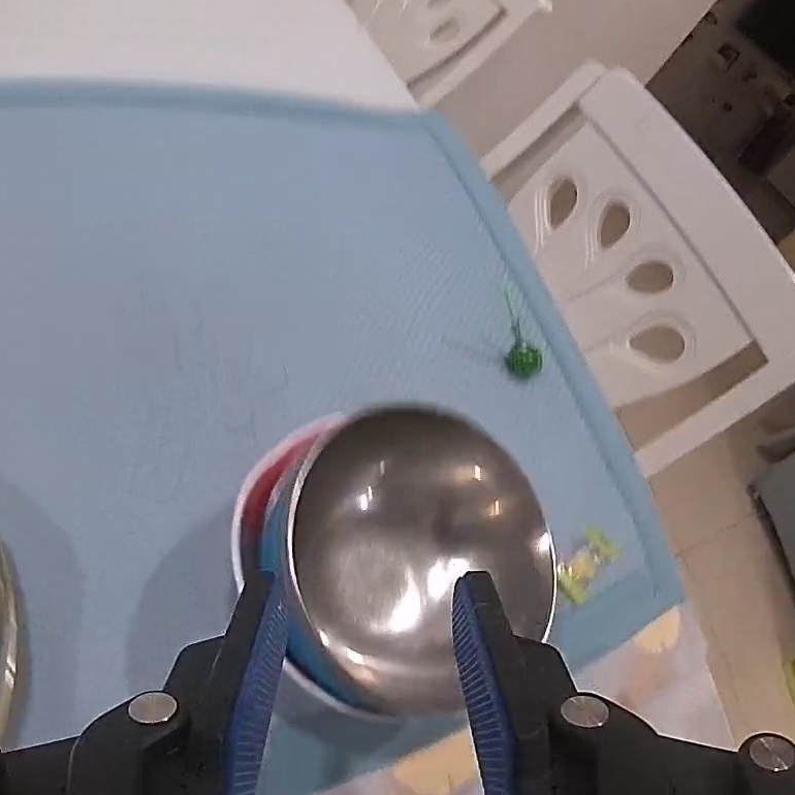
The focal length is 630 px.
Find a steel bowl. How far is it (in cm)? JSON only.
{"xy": [402, 500], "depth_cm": 24.1}
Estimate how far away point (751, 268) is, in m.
0.45
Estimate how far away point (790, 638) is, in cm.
155.7
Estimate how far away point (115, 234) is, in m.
0.35
